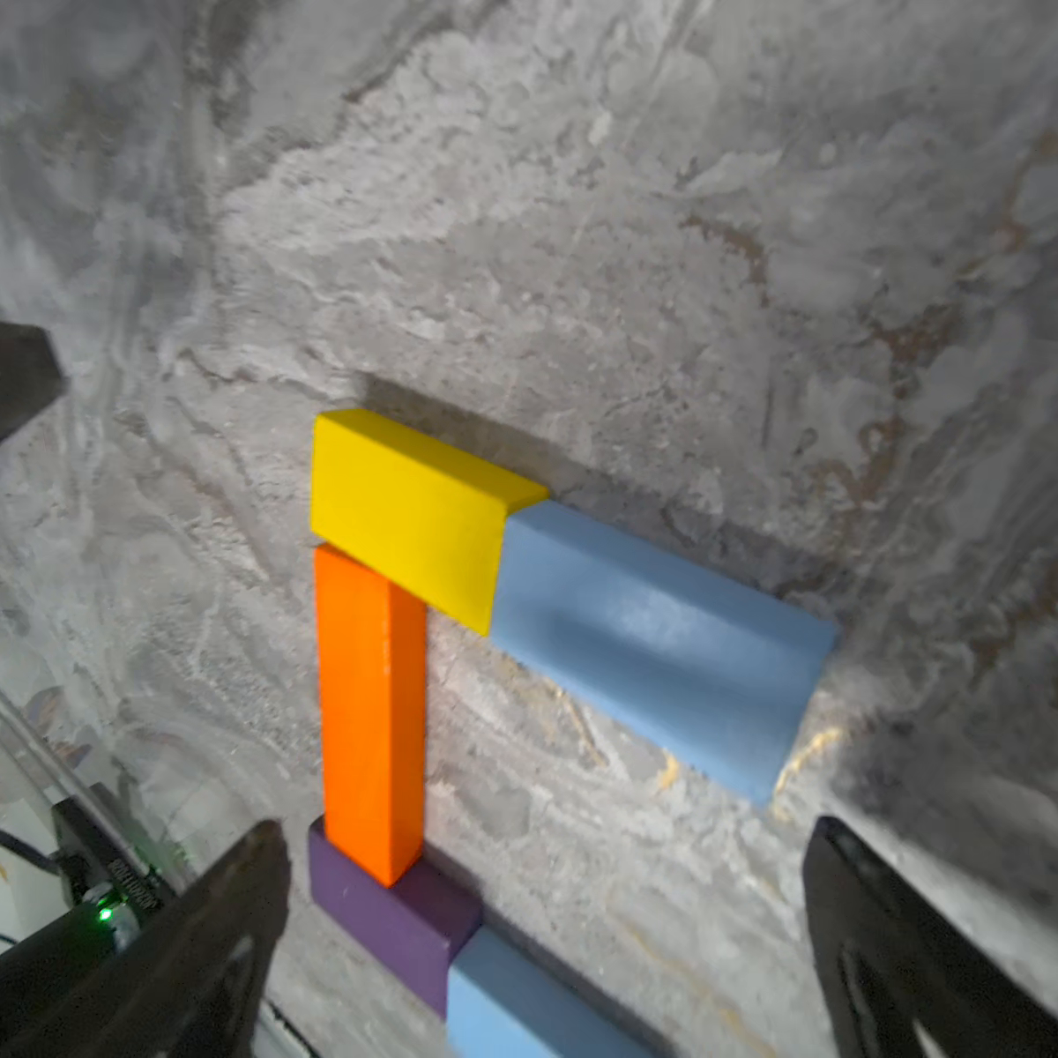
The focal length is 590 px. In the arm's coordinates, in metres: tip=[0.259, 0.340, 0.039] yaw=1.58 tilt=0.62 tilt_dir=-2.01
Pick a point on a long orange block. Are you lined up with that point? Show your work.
Long orange block: at (369, 619)
Spot straight below the gripper: (652, 739)
Error right in the picture ≈ -0.070 m
Error up in the picture ≈ 0.016 m
Picture right, in the arm's axes = (cos(yaw), sin(yaw)) = (cos(1.58), sin(1.58)) = (-0.009, 1.000)
Picture up, in the arm's axes = (-sin(yaw), cos(yaw)) = (-1.000, -0.009)
Move = error right × picture right + error up × picture up = -0.070 × (-0.009, 1.000) + 0.016 × (-1.000, -0.009) = (-0.015, -0.070) m
Target = tip + move = (0.259, 0.340) + (-0.015, -0.070) = (0.244, 0.270) m
Distance to move = √((-0.015)² + (-0.070)²) = 0.072 m
Lined up (within 0.02 m)? 0.072 ≥ 0.02, so no
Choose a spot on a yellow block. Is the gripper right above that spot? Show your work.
Yellow block: at (411, 501)
Spot straight below the gripper: (652, 739)
Error right in the picture ≈ -0.051 m
Error up in the picture ≈ 0.045 m
Picture right, in the arm's axes = (cos(yaw), sin(yaw)) = (cos(1.58), sin(1.58)) = (-0.009, 1.000)
Picture up, in the arm's axes = (-sin(yaw), cos(yaw)) = (-1.000, -0.009)
Move = error right × picture right + error up × picture up = -0.051 × (-0.009, 1.000) + 0.045 × (-1.000, -0.009) = (-0.045, -0.051) m
Target = tip + move = (0.259, 0.340) + (-0.045, -0.051) = (0.214, 0.289) m
Distance to move = √((-0.045)² + (-0.051)²) = 0.068 m
Lined up (within 0.02 m)? 0.068 ≥ 0.02, so no
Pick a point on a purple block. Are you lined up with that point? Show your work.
Purple block: at (416, 920)
Spot straight below the gripper: (652, 739)
Error right in the picture ≈ -0.063 m
Error up in the picture ≈ -0.066 m
Picture right, in the arm's axes = (cos(yaw), sin(yaw)) = (cos(1.58), sin(1.58)) = (-0.009, 1.000)
Picture up, in the arm's axes = (-sin(yaw), cos(yaw)) = (-1.000, -0.009)
Move = error right × picture right + error up × picture up = -0.063 × (-0.009, 1.000) + (-0.066) × (-1.000, -0.009) = (0.067, -0.062) m
Target = tip + move = (0.259, 0.340) + (0.067, -0.062) = (0.326, 0.278) m
Distance to move = √(0.067² + (-0.062)²) = 0.091 m
Lined up (within 0.02 m)? 0.091 ≥ 0.02, so no
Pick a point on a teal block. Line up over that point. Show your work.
Teal block: at (517, 1016)
Spot straight below the gripper: (652, 739)
Error right in the picture ≈ -0.029 m
Error up in the picture ≈ -0.076 m
Picture right, in the arm's axes = (cos(yaw), sin(yaw)) = (cos(1.58), sin(1.58)) = (-0.009, 1.000)
Picture up, in the arm's axes = (-sin(yaw), cos(yaw)) = (-1.000, -0.009)
Move = error right × picture right + error up × picture up = -0.029 × (-0.009, 1.000) + (-0.076) × (-1.000, -0.009) = (0.076, -0.028) m
Target = tip + move = (0.259, 0.340) + (0.076, -0.028) = (0.335, 0.312) m
Distance to move = √(0.076² + (-0.028)²) = 0.081 m
Lined up before moving (within 0.02 m)? 0.081 ≥ 0.02, so no
